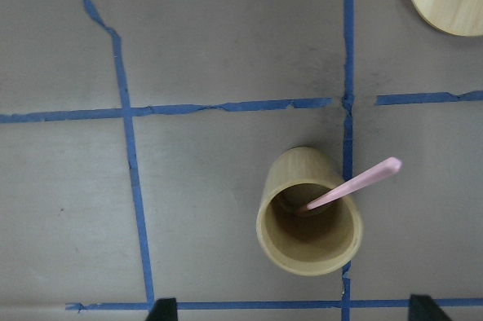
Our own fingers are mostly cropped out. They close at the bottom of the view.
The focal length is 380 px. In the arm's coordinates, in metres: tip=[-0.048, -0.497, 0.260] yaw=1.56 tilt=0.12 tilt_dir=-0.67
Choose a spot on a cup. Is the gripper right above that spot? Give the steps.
Cup: at (312, 244)
Where the gripper would land: (291, 176)
Error right in the picture ≈ 0.020 m
Error up in the picture ≈ -0.047 m
Picture right, in the arm's axes = (cos(yaw), sin(yaw)) = (cos(1.56), sin(1.56)) = (0.011, 1.000)
Picture up, in the arm's axes = (-sin(yaw), cos(yaw)) = (-1.000, 0.011)
Move = error right · picture right + error up · picture up = 0.020 · (0.011, 1.000) + (-0.047) · (-1.000, 0.011) = (0.047, 0.019) m
New position = tip + move = (-0.048, -0.497) + (0.047, 0.019) = (-0.001, -0.478) m
Distance to move = √(0.047² + 0.019²) = 0.051 m
Lined up (within 0.02 m)? 0.051 ≥ 0.02, so no
